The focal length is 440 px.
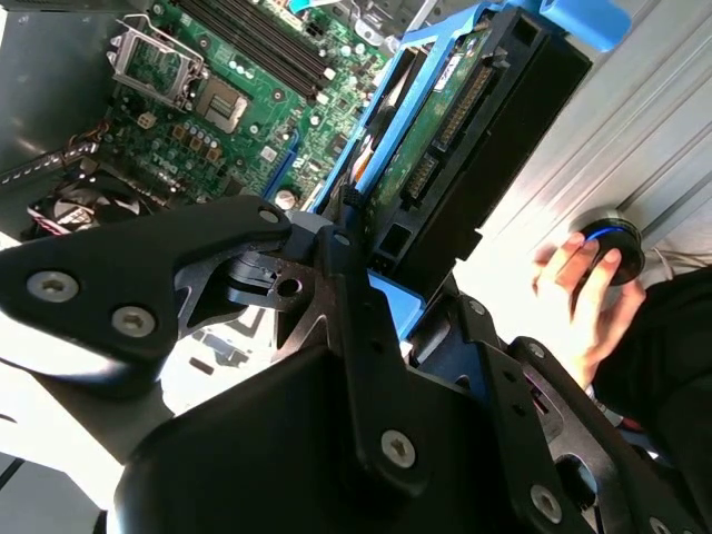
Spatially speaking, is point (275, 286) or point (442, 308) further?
point (442, 308)

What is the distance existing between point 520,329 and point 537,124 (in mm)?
444

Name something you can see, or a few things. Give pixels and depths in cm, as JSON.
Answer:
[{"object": "disk", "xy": [445, 122], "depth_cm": 11.7}]

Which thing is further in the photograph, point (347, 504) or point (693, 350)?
point (693, 350)

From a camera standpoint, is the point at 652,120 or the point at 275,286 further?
the point at 652,120

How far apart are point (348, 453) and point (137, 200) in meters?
0.39

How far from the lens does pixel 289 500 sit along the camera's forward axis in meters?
0.06

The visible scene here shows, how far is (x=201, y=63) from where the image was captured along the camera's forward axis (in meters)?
0.38

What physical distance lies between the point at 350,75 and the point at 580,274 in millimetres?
277

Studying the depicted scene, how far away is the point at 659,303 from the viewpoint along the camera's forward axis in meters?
0.69

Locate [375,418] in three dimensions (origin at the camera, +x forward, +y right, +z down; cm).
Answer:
(6.9, 0.3, 2.4)

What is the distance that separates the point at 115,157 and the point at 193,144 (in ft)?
0.28

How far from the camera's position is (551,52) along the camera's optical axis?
0.344ft

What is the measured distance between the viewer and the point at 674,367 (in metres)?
0.67

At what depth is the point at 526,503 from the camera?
0.224 ft

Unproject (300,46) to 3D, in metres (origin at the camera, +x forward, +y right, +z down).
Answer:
(0.368, -0.045, -0.184)

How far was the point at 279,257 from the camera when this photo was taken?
11.3 centimetres

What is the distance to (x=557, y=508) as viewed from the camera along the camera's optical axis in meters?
0.07
